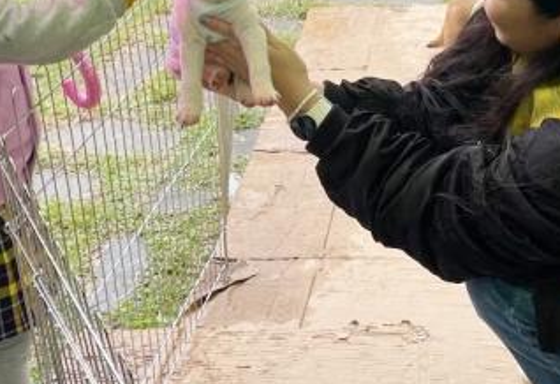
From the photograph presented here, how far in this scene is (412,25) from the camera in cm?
426

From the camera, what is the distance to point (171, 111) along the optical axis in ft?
9.10

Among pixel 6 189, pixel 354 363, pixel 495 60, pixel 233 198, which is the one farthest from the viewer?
pixel 233 198

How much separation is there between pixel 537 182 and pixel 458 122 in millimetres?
410

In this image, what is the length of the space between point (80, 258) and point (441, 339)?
776mm

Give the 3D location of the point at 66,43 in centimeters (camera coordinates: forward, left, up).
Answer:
(176, 31, 22)

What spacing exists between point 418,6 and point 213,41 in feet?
8.86

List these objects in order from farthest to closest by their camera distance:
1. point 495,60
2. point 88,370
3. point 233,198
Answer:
1. point 233,198
2. point 495,60
3. point 88,370

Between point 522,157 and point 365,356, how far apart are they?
916 millimetres

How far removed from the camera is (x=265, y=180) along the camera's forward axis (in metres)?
3.31

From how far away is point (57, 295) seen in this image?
1.62 metres

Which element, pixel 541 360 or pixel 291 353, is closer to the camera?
pixel 541 360

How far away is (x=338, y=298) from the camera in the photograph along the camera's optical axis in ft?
9.07

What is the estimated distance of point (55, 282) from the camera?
161 centimetres

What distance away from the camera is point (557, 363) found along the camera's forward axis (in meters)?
1.95

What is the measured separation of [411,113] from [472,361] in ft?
2.08

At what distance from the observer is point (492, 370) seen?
2422 millimetres

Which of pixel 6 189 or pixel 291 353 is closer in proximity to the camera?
pixel 6 189

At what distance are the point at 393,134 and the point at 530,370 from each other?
1.71 ft

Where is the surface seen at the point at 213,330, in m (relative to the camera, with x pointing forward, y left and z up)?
(2.65, 0.14, -0.30)

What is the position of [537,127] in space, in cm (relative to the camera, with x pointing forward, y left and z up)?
(172, -37, 9)

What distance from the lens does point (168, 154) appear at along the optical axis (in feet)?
9.28
